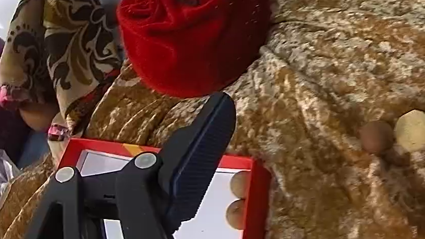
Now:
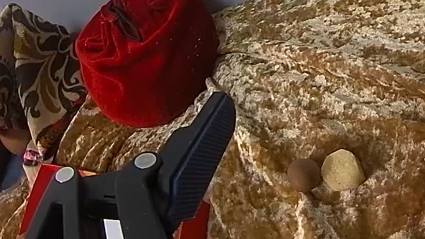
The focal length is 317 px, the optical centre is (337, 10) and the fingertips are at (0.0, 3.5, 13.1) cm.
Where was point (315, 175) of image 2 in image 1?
[389, 136]
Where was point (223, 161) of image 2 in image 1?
[285, 128]
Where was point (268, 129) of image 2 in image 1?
[334, 94]
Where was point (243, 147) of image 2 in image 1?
[309, 112]
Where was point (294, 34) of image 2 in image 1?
[353, 3]
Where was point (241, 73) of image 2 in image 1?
[300, 41]
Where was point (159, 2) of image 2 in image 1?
out of view
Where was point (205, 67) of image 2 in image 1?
[260, 35]
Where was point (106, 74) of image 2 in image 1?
[156, 39]
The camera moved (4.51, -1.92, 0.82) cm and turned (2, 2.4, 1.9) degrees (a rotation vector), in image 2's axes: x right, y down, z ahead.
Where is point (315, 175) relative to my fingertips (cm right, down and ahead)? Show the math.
In image 1: (389, 136)
Lens distortion: too large to triangulate
Estimated depth ≈ 19.3 cm
Right of the camera ≈ -1.5 cm
Down from the camera ≈ 11.1 cm
Offset = (right, down, depth) − fingertips = (-1.5, 11.1, 19.3) − (0.0, 3.5, 13.1) = (-1.5, 7.6, 6.2) cm
Is that point where the fingertips would close? no
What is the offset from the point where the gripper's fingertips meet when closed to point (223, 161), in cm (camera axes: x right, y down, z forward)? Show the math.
In image 1: (285, 128)
Lens distortion: too large to triangulate
Estimated depth ≈ 22.3 cm
Right of the camera ≈ -9.2 cm
Down from the camera ≈ 12.3 cm
Offset = (right, down, depth) − fingertips = (-9.2, 12.3, 22.3) − (0.0, 3.5, 13.1) = (-9.2, 8.8, 9.2) cm
Is that point where the fingertips would close? no
